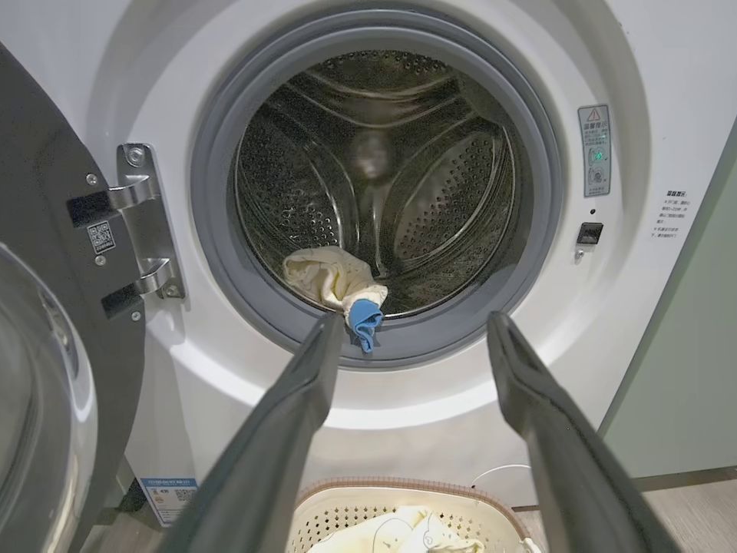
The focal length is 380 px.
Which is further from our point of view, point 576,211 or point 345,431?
point 345,431

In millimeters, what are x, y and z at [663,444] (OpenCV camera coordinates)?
(431, 249, 500)

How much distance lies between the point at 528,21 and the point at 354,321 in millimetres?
310

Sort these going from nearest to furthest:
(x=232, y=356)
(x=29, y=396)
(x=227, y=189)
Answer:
(x=29, y=396) → (x=227, y=189) → (x=232, y=356)

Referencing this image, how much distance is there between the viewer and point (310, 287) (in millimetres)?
471

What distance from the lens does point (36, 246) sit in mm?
237

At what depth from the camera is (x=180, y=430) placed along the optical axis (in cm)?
45.2

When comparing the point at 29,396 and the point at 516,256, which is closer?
the point at 29,396

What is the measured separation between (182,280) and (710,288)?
0.540m

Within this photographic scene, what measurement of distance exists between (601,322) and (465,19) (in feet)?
1.050

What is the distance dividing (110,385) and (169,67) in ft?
0.803

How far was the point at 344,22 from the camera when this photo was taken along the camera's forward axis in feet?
0.861

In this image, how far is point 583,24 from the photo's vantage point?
25.1cm

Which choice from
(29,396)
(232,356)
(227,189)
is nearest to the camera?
(29,396)

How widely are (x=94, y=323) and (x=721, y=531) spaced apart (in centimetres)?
91.1

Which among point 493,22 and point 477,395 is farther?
point 477,395

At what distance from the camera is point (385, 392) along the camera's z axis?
0.450 m

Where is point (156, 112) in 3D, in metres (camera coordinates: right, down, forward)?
(-0.159, -0.124, 0.295)

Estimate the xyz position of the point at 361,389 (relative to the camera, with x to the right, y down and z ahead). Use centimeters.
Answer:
(-0.8, 13.2, 44.7)

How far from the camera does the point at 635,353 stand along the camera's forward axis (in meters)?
0.412

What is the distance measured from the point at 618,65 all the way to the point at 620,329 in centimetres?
26.8

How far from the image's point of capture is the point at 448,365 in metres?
0.433

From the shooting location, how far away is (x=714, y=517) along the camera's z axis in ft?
1.843
